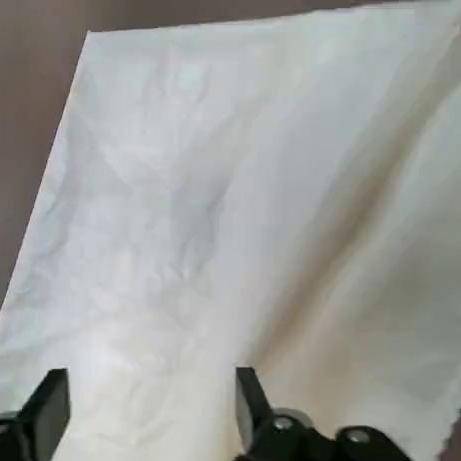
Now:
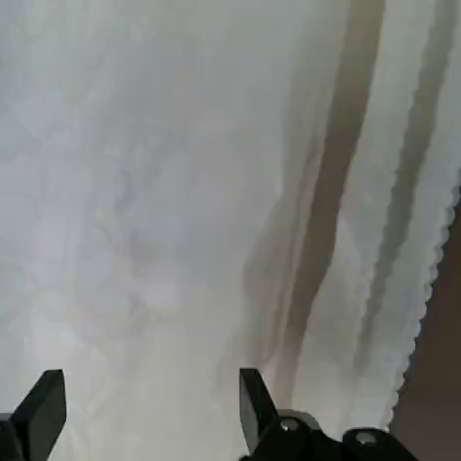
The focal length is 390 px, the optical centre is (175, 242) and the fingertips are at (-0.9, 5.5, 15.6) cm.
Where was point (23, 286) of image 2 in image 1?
[85, 309]
